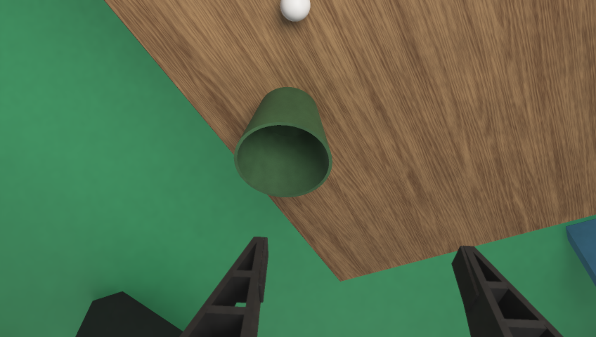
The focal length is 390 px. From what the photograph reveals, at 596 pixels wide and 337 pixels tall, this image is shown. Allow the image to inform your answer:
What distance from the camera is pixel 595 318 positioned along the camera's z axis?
1.96 meters

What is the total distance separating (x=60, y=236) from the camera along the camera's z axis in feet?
5.57

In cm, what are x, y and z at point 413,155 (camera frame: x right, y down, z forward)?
(13.4, -1.5, 45.1)

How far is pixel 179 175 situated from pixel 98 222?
487 millimetres

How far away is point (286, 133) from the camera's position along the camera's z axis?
0.43 meters

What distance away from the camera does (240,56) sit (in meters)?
0.38

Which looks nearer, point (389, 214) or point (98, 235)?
point (389, 214)

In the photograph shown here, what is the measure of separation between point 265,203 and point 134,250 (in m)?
0.69

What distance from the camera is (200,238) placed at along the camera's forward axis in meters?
1.66

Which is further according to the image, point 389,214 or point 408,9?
point 389,214

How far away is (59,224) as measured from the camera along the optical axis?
64.62 inches

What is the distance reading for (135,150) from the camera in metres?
1.35

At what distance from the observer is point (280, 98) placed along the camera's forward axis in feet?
1.22

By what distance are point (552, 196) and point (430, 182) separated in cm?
15.6

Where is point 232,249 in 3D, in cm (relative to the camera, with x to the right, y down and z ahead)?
(-28.5, 35.6, 170.7)

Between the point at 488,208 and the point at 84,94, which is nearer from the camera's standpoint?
the point at 488,208

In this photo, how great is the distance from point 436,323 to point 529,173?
1849mm
